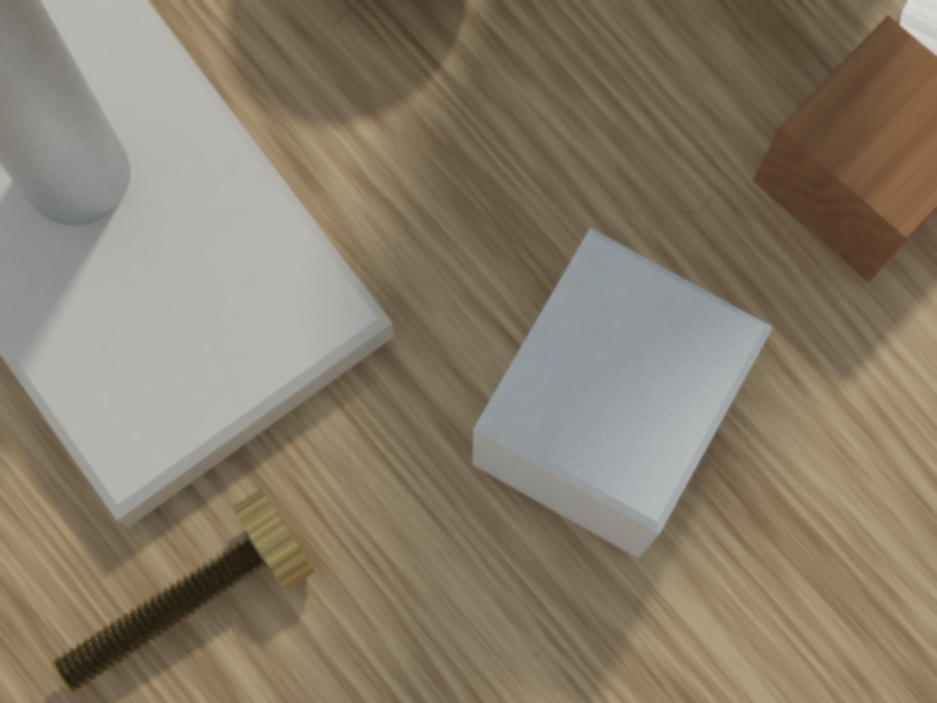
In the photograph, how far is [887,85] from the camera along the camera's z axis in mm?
334

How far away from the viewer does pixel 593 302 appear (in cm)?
31.4

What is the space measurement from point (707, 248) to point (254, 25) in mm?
107

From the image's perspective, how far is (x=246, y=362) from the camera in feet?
1.11

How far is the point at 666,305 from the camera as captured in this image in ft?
1.03

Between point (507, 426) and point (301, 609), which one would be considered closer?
point (507, 426)

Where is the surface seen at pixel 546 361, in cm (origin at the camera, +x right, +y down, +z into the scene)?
(1.4, 0.2, 31.2)

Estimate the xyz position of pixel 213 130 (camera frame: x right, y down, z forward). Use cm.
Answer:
(-5.1, -4.4, 35.0)

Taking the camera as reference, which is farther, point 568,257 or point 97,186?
point 568,257

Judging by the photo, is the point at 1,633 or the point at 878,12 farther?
the point at 878,12

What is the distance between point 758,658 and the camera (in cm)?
34.1

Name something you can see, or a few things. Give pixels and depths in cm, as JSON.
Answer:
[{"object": "block", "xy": [616, 393], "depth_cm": 31.0}]

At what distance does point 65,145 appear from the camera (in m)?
0.31

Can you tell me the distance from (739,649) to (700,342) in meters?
0.07

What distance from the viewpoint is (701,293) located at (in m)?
0.32

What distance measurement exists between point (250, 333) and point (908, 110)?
134 millimetres

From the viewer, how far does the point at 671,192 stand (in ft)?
1.19

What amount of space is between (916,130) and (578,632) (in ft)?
0.38
